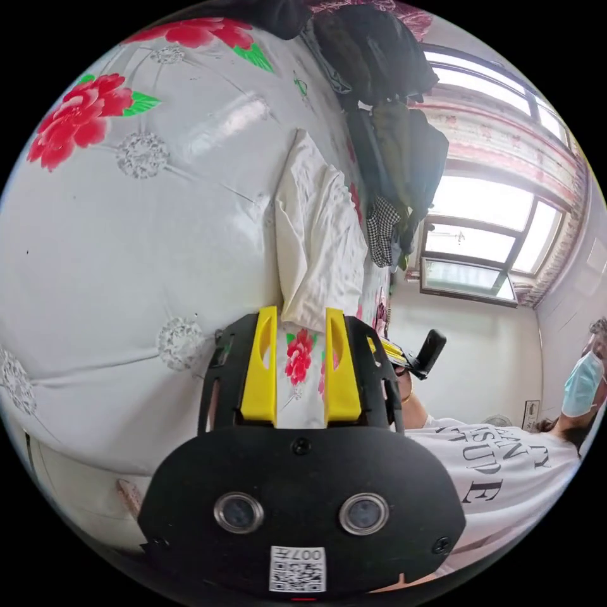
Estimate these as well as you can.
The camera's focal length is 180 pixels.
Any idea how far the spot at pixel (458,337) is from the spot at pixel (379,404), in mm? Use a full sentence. The direct distance between the spot at pixel (458,337) and the spot at pixel (379,404) works out to 2449 mm.
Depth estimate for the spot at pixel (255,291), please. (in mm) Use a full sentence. Seen from the camera, the spot at pixel (255,291) lies at a depth of 151 mm.
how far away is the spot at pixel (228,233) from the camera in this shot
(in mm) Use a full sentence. The photo places the spot at pixel (228,233) at a depth of 117 mm.
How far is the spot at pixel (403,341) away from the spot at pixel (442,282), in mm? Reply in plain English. Straight-line distance, the spot at pixel (403,341) to the spot at pixel (442,282): 887 mm.
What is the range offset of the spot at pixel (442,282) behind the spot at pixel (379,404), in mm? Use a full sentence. The camera's distance to the spot at pixel (442,282) is greater than its distance to the spot at pixel (379,404) by 1756 mm.
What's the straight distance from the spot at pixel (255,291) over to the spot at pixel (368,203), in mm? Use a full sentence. The spot at pixel (368,203) lies at a distance from the spot at pixel (255,291) of about 598 mm.
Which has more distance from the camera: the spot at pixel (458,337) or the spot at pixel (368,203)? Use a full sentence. From the camera's viewpoint, the farther of the spot at pixel (368,203) and the spot at pixel (458,337) is the spot at pixel (458,337).
